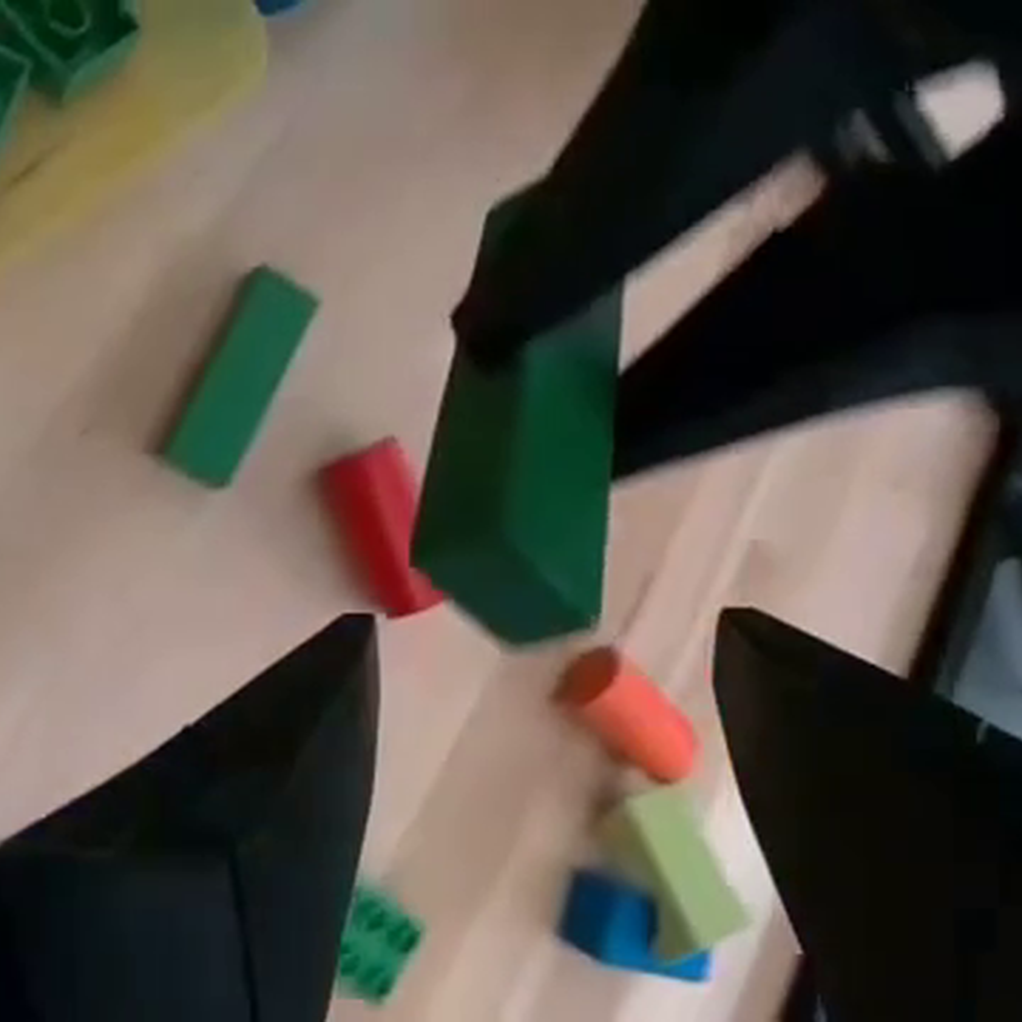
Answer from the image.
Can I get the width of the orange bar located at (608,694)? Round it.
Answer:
3 centimetres
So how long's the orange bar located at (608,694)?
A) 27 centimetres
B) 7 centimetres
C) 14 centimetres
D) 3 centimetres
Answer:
B
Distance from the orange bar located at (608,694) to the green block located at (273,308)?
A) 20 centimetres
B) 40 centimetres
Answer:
A
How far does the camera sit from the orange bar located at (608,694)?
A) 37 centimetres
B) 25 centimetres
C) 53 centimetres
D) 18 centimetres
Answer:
A
